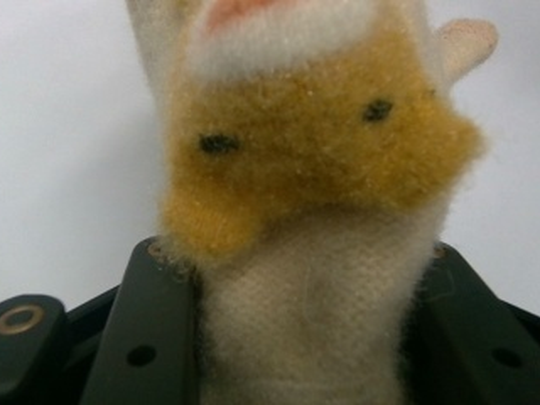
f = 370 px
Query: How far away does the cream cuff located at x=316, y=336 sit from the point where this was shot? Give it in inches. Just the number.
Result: 2.6
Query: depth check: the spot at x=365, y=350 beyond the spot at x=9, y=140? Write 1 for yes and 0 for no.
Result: 0
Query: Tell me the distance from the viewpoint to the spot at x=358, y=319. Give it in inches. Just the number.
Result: 2.6
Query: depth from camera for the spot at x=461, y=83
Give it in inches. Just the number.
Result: 8.8
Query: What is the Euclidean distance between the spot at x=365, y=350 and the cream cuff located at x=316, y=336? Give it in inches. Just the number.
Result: 0.4
